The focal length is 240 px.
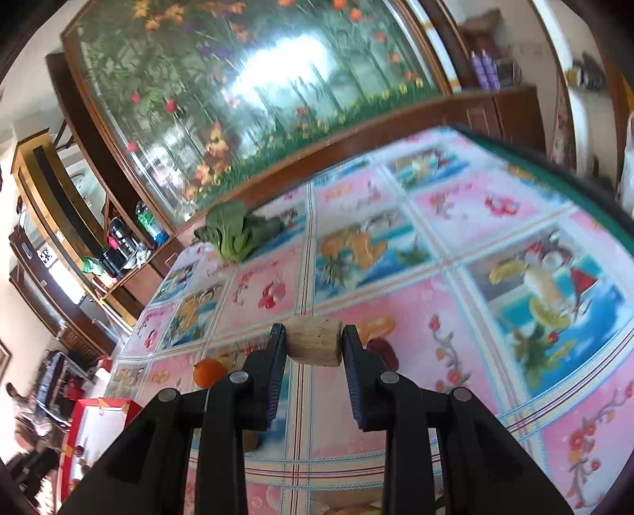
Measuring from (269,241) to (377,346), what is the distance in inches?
11.80

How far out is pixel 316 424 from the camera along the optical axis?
0.477 feet

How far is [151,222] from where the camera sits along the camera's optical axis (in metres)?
1.255

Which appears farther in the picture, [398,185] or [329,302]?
[398,185]

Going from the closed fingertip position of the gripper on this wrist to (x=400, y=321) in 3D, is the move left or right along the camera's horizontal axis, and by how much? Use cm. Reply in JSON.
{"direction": "right", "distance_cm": 6.6}

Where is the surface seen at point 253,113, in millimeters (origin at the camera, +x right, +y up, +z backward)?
(-315, 791, -1047)

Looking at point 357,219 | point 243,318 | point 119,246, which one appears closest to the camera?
point 243,318

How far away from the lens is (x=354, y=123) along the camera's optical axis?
1048 mm

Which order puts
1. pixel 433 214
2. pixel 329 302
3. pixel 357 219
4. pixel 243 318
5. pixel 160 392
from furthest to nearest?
pixel 357 219 → pixel 243 318 → pixel 433 214 → pixel 329 302 → pixel 160 392

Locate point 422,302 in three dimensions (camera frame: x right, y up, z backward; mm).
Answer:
(87, -28, -182)

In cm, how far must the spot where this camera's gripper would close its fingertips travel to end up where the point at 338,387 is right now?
6.2

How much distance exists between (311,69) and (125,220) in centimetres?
145.8

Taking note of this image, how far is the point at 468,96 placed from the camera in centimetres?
81.4

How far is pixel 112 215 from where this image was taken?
1.491m

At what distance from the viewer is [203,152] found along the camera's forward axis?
1.128m

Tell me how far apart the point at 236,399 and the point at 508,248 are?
229 mm

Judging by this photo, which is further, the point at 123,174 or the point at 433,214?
the point at 123,174

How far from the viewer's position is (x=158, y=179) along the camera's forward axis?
1200 millimetres

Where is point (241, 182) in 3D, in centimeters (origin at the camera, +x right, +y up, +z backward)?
(-39.0, 46.0, -122.0)

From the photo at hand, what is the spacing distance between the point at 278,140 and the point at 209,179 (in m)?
0.436

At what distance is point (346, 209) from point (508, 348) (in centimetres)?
29.9

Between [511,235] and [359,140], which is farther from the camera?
[359,140]

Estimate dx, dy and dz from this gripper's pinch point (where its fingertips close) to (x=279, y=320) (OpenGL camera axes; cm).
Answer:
(-3.7, -1.8, -11.9)

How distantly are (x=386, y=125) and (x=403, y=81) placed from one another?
0.306 meters

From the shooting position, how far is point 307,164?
1117 mm

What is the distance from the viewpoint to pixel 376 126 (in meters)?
1.003

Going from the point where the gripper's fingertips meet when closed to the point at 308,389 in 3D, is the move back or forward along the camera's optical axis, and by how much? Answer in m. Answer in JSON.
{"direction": "forward", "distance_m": 0.043}
